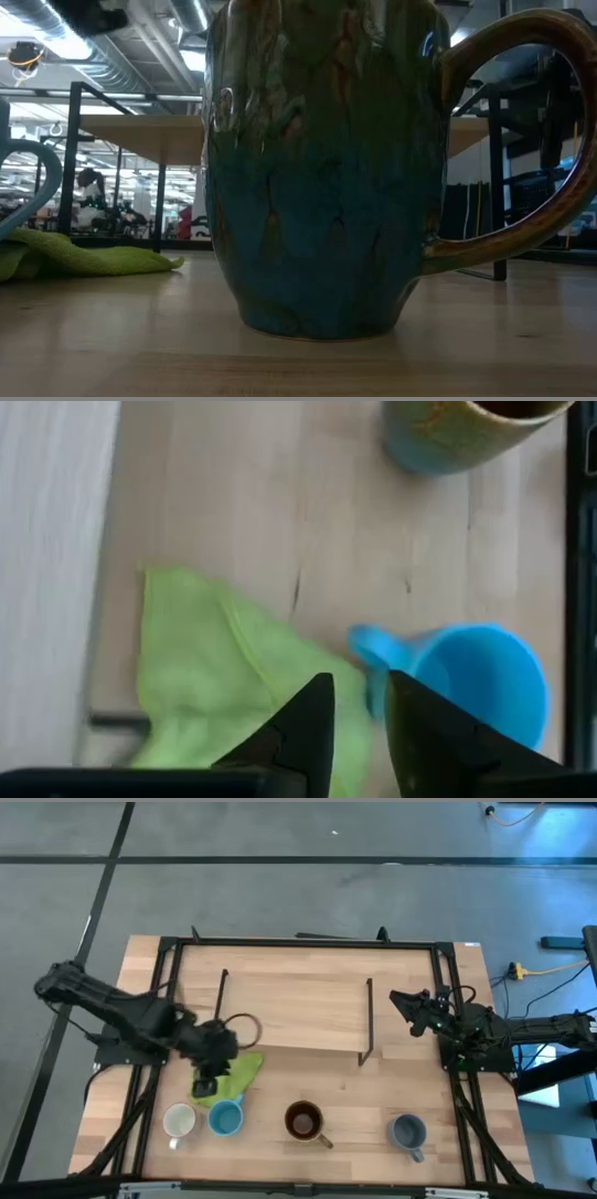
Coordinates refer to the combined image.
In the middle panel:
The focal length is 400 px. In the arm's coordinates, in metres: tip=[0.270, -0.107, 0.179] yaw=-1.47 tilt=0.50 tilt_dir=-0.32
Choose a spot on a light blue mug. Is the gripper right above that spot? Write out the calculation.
Light blue mug: at (473, 684)
Where the gripper would land: (276, 677)
Gap right in the picture: about 0.130 m
Gap up in the picture: about -0.005 m
Picture right, in the arm's axes = (cos(yaw), sin(yaw)) = (cos(-1.47), sin(-1.47)) = (0.101, -0.995)
Picture up, in the arm's axes = (-sin(yaw), cos(yaw)) = (0.995, 0.101)
Move = gap right * picture right + gap up * picture up = 0.130 * (0.101, -0.995) + (-0.005) * (0.995, 0.101) = (0.008, -0.130) m
Target = tip + move = (0.270, -0.107) + (0.008, -0.130) = (0.278, -0.237) m
Length of the move = sqrt(0.008^2 + (-0.130)^2) = 0.130 m
Lined up (within 0.02 m)? 0.130 >= 0.02, so no
